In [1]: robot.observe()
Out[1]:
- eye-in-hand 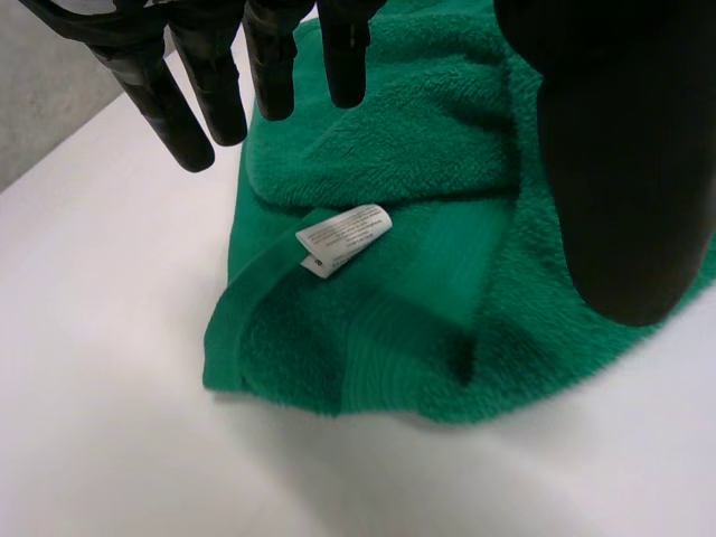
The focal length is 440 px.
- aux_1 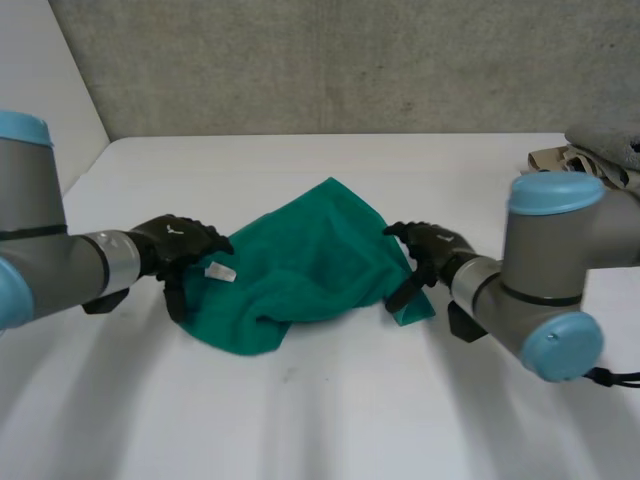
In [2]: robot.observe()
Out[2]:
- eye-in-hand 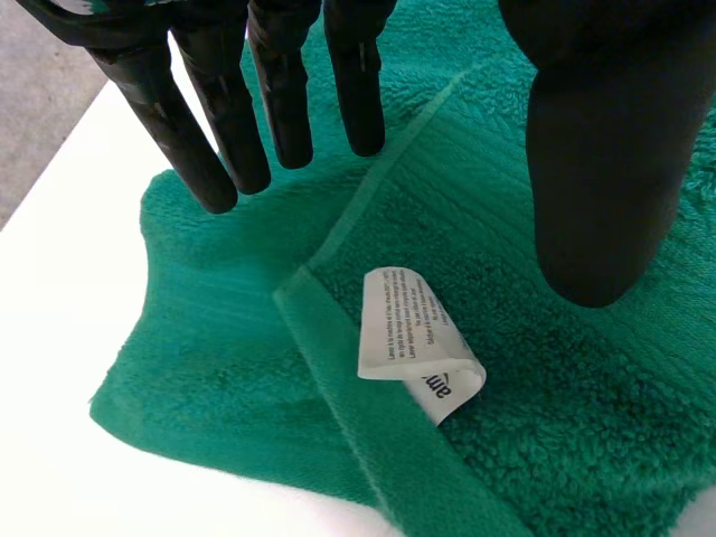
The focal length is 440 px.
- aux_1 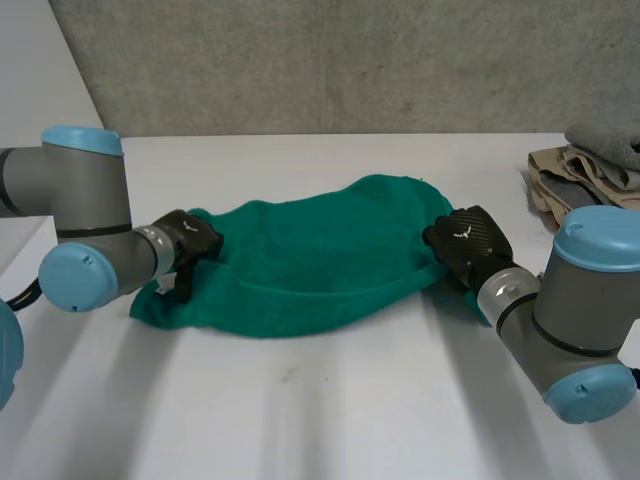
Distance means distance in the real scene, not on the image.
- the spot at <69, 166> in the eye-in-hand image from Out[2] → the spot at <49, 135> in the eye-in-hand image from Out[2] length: 8.3 centimetres
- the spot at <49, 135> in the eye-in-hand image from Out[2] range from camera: 48.1 centimetres
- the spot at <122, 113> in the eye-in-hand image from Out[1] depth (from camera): 50.7 centimetres
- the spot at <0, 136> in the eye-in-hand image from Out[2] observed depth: 45.4 centimetres
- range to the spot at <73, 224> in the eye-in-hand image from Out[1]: 37.8 centimetres
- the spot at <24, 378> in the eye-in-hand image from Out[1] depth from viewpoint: 27.2 centimetres
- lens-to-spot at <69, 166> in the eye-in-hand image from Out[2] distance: 43.5 centimetres
